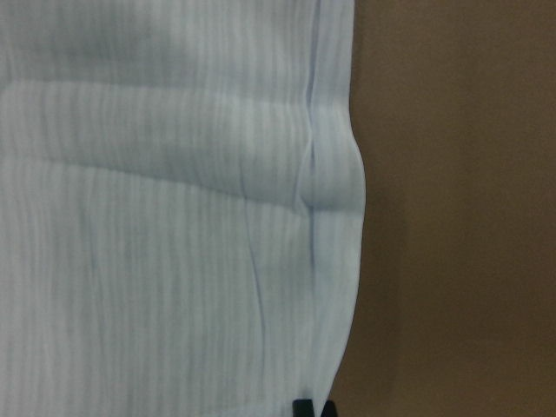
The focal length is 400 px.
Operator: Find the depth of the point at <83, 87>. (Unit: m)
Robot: 0.143m
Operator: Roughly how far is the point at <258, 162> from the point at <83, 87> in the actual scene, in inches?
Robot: 2.7in
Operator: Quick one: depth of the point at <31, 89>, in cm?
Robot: 14.2cm
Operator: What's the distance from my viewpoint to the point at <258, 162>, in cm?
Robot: 14.5cm
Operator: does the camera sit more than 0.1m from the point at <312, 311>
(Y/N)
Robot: Y
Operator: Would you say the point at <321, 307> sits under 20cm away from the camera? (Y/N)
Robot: Y
